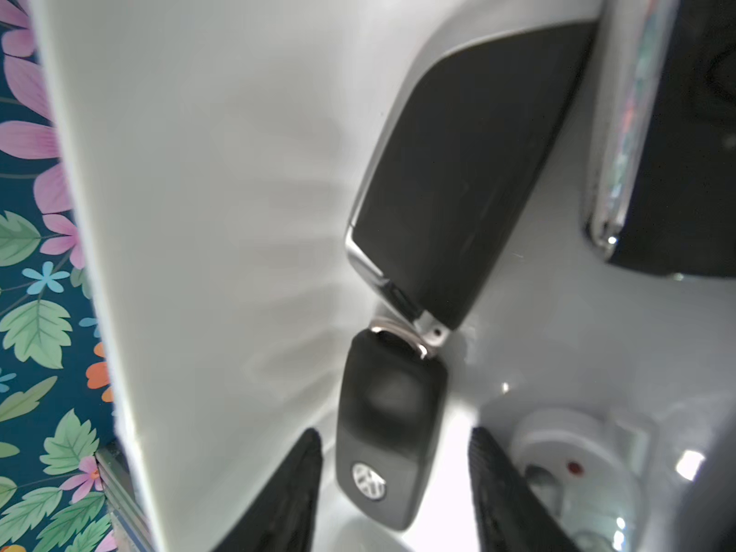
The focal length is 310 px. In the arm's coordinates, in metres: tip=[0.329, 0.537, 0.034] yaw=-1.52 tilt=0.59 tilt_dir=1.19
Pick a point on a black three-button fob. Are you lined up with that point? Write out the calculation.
Black three-button fob: pixel (373, 485)
Where the gripper would land: (405, 417)
Offset right in the image ≈ -0.004 m
Offset up in the image ≈ -0.014 m
Image right, in the arm's axes = (cos(yaw), sin(yaw)) = (cos(-1.52), sin(-1.52)) = (0.051, -0.999)
Image up, in the arm's axes = (-sin(yaw), cos(yaw)) = (0.999, 0.051)
Move = offset right * image right + offset up * image up = -0.004 * (0.051, -0.999) + (-0.014) * (0.999, 0.051) = (-0.014, 0.003) m
New position = tip + move = (0.329, 0.537) + (-0.014, 0.003) = (0.315, 0.540) m
Length of the move = sqrt((-0.014)^2 + 0.003^2) = 0.014 m
Lined up (within 0.02 m)? 0.014 < 0.02, so yes
